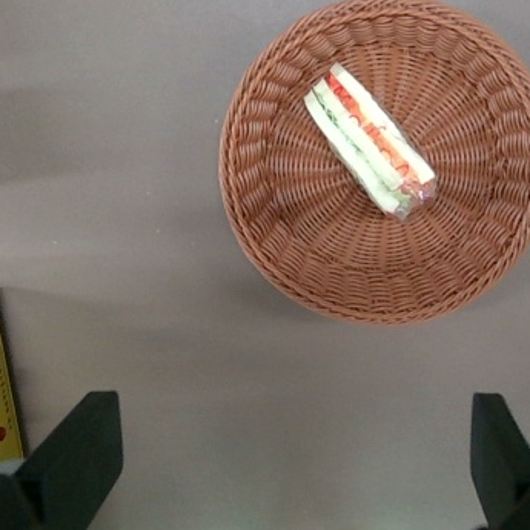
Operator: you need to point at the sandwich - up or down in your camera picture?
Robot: Up
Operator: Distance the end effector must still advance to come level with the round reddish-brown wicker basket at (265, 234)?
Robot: 39.1 cm
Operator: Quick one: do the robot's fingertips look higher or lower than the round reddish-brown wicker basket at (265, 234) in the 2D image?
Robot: Lower
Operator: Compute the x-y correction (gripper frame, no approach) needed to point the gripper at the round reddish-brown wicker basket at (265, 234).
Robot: 6.0 cm to the left and 3.5 cm down
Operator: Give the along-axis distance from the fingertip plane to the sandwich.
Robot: 32.5 cm
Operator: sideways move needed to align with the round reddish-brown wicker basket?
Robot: 6.0 cm to the left
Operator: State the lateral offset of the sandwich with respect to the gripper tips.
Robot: 3.2 cm to the right
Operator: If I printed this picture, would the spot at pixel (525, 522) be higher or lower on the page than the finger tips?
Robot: Lower
